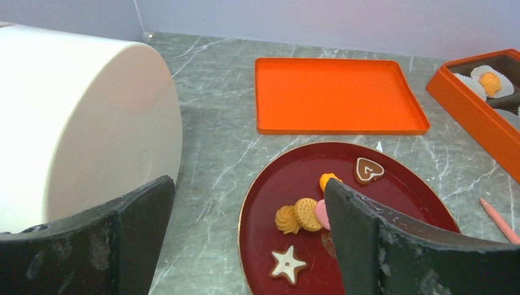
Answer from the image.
> In a top-to-bottom list of what's in the photo, would the heart be placed after the star?
No
> Taking min over x of the image's centre point and the heart, which would be picked, the centre or the object?
The centre
> Suppose the heart is moved to where the star now sits. Which way does it go in the image, right or left?
Left
> From the wrist camera's view, on which side of the gripper, left or right, could another object sit without sharing the star's side?
Left
